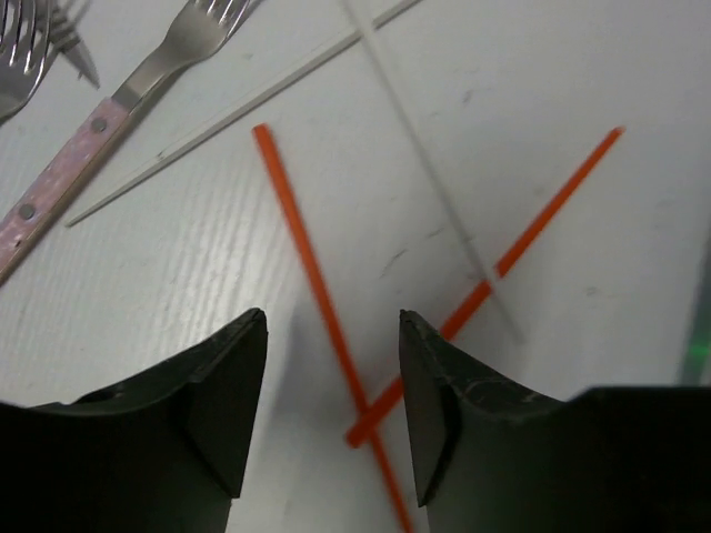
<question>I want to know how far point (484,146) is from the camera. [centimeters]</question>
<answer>Around 20.0 cm.</answer>
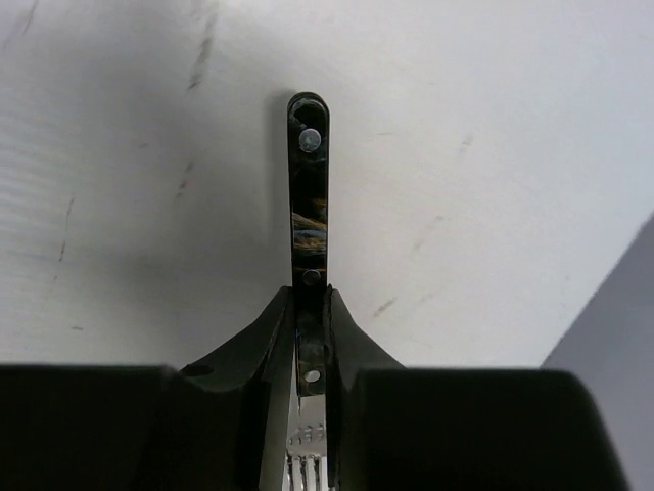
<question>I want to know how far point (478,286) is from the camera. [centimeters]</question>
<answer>Around 21.5 cm.</answer>
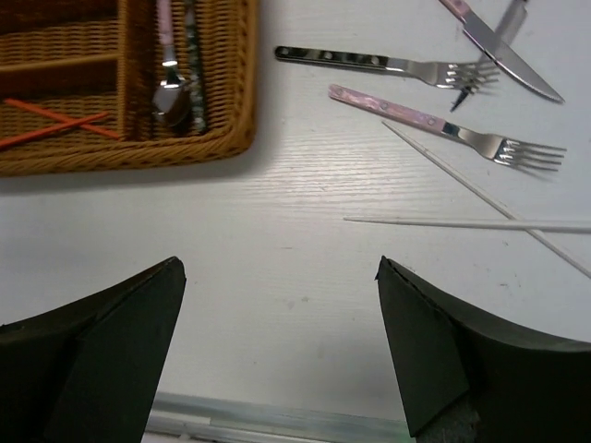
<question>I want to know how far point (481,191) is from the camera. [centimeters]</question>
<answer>Around 32.9 cm.</answer>
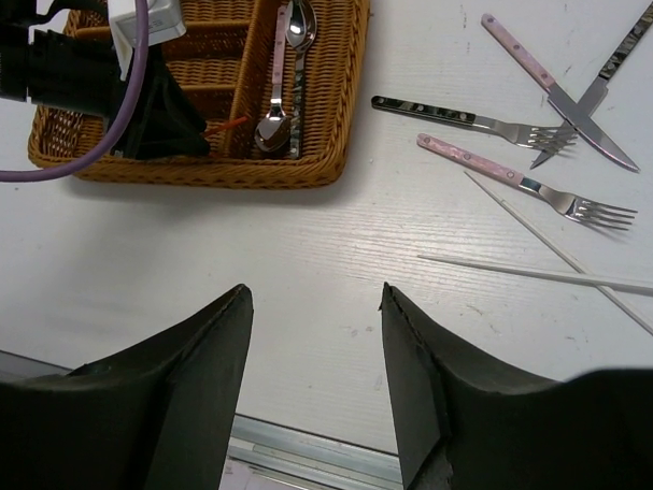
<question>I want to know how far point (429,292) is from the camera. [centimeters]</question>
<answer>Around 41.2 cm.</answer>
